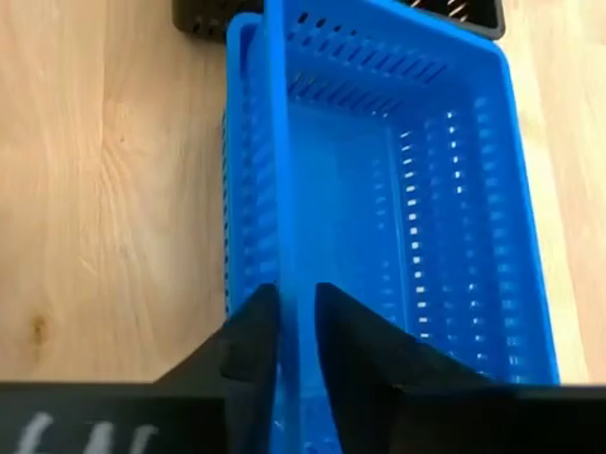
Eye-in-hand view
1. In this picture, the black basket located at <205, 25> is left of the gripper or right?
left
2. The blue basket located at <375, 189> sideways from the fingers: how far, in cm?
right by 5
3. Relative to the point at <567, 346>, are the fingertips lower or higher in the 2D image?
higher
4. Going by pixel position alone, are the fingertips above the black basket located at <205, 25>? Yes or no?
no
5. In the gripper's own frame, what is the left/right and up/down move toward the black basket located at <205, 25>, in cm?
left by 3 / up by 8
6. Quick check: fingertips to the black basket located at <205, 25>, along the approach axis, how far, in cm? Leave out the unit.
11
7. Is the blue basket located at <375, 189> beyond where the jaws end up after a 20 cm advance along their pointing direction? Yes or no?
no
